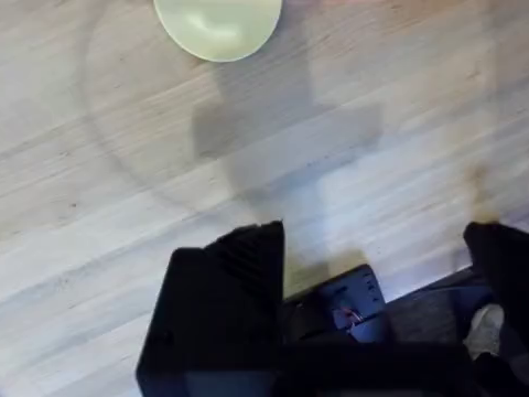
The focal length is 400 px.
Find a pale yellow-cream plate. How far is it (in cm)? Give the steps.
Position in the image: (218, 25)
Endpoints: (165, 31), (273, 31)
Size in the image = 273 - 165 = 108 px
Real size ≈ 10.0 cm
Depth = focal length · real size / size in the image = 400 · 10.0 / 108 = 37.0 cm
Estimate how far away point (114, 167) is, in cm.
41.2
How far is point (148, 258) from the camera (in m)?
0.46
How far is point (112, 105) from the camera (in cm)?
39.0
